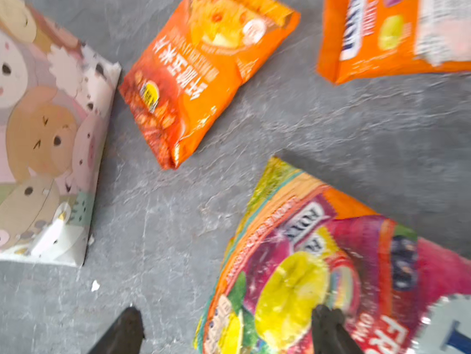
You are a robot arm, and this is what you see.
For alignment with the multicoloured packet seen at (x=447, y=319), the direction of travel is right.
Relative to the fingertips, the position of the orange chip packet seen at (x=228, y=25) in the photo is higher.
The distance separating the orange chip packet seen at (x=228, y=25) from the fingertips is 20 cm.
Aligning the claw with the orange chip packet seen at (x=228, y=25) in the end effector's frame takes 1 cm right and 7 cm up.
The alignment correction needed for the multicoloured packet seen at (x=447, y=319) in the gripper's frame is 10 cm right and 3 cm down.
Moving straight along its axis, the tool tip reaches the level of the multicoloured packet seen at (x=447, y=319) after 2 cm.
